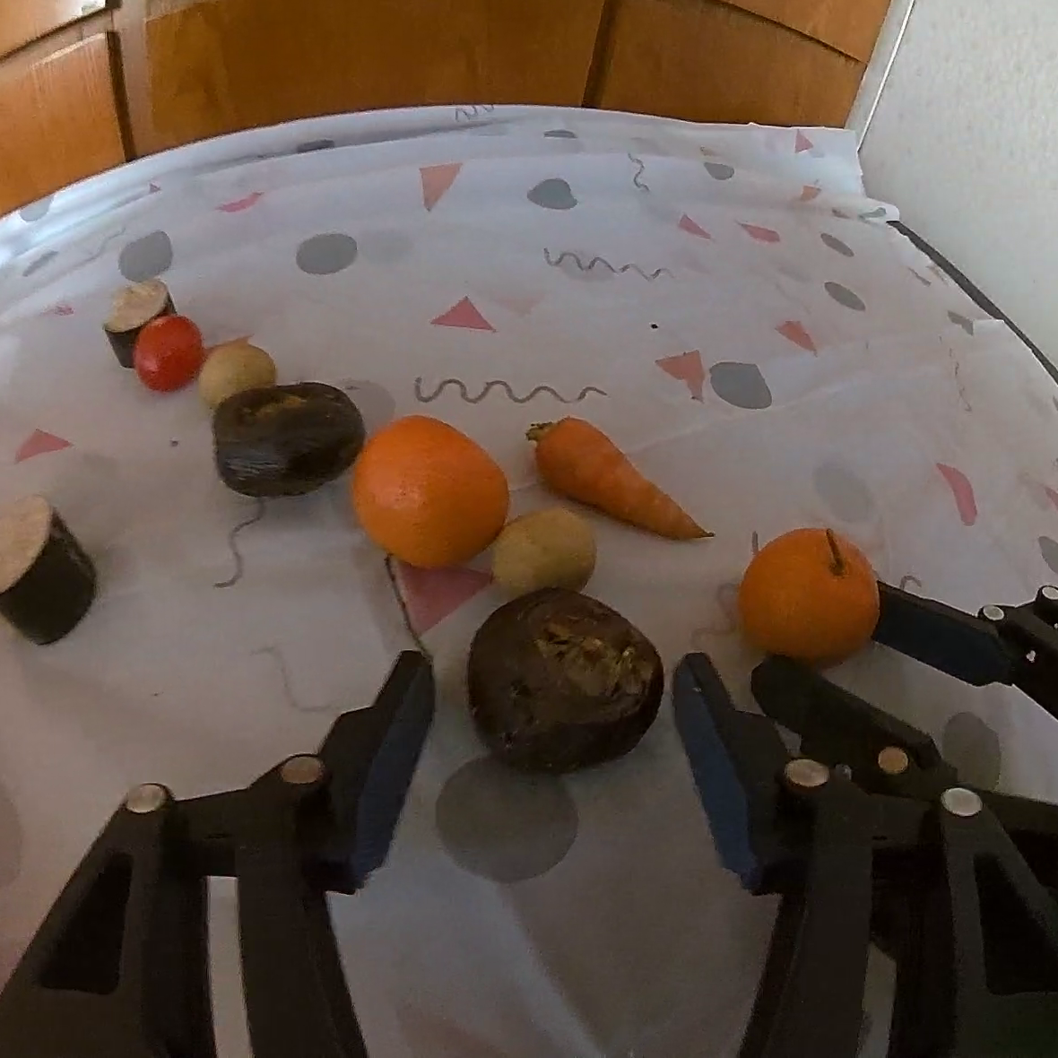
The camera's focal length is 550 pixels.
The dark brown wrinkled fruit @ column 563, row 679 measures 4.2 cm across.
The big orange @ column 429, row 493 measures 3.9 cm across.
